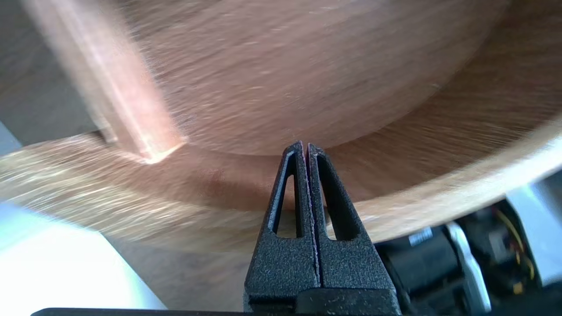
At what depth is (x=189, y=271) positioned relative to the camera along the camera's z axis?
0.810 m

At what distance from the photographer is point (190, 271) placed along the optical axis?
81.1 cm

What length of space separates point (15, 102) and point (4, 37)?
0.136 m

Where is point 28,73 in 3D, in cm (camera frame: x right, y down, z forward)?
(-57.1, -20.2, 63.2)

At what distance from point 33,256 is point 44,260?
0.020m

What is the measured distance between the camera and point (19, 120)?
0.655 meters

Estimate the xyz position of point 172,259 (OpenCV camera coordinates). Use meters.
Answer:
(-0.308, 0.272, 0.795)

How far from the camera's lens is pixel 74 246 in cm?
66.2

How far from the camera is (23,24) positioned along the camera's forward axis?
0.607 metres

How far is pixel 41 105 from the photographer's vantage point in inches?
25.67

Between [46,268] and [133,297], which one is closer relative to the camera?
[46,268]

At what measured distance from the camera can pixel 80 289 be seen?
0.620 m

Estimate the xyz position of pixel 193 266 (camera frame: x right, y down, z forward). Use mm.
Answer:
(-251, 297, 806)

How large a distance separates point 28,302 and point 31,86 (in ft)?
1.514

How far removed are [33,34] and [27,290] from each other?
0.531 metres

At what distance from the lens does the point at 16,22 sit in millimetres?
605

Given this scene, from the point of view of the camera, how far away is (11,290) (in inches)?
19.41

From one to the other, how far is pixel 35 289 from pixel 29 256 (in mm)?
70

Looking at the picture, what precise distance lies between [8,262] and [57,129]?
305mm

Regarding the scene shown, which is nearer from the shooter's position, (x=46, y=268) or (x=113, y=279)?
(x=46, y=268)
